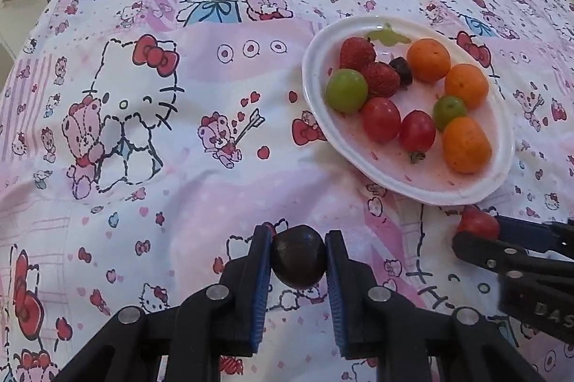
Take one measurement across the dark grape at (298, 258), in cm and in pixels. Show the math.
True size ≈ 2.6 cm
Edge pixels: (288, 228), (308, 288)
Size in pixels = √((308 - 288)² + (288 - 228)²) = 63 px
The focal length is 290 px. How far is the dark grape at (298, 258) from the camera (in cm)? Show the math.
Distance from the camera = focal length · true size / size in pixels = 290 · 2.6 / 63 = 12.0 cm
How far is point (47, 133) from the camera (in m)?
0.169
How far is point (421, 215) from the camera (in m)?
0.193
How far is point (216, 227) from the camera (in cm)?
15.9
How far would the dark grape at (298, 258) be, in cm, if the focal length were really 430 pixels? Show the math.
Distance from the camera = focal length · true size / size in pixels = 430 · 2.6 / 63 = 17.7 cm
